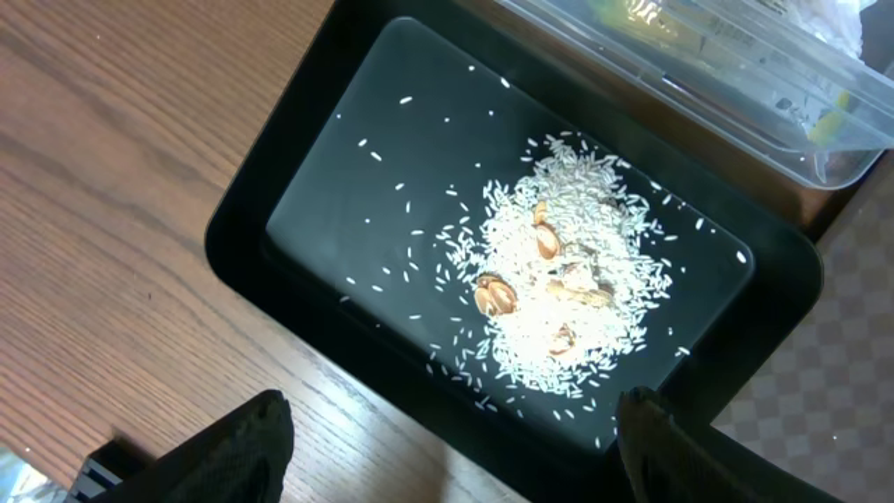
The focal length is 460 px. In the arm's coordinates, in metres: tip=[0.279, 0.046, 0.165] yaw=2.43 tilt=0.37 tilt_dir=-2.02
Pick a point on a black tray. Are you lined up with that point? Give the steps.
Black tray: pixel (287, 264)
Spot straight below the gripper: (479, 282)
Gap right in the image ≈ -0.121 m
Gap up in the image ≈ 0.007 m
Image right, in the arm's axes = (cos(yaw), sin(yaw)) = (cos(2.43), sin(2.43)) = (-0.757, 0.653)
Image up, in the arm's axes = (-sin(yaw), cos(yaw)) = (-0.653, -0.757)
Move = gap right · image right + gap up · image up = -0.121 · (-0.757, 0.653) + 0.007 · (-0.653, -0.757) = (0.087, -0.084) m
Target = tip + move = (0.279, 0.046) + (0.087, -0.084) = (0.366, -0.038) m
Length of the move = √(0.087² + (-0.084)²) = 0.121 m
Lined up (within 0.02 m)? 0.121 ≥ 0.02, so no
